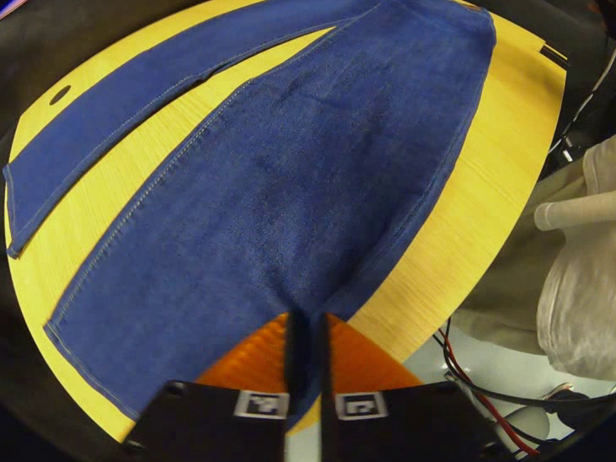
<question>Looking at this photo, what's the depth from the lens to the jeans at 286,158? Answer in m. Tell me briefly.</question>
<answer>About 0.184 m.</answer>
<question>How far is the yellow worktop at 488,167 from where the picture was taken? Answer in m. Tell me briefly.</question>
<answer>About 0.180 m.</answer>
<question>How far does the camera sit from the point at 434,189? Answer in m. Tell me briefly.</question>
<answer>About 0.175 m from the camera.</answer>
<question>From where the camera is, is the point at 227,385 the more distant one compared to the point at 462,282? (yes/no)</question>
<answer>No</answer>
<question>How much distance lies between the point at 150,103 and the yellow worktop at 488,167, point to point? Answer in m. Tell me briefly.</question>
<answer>~0.329 m</answer>
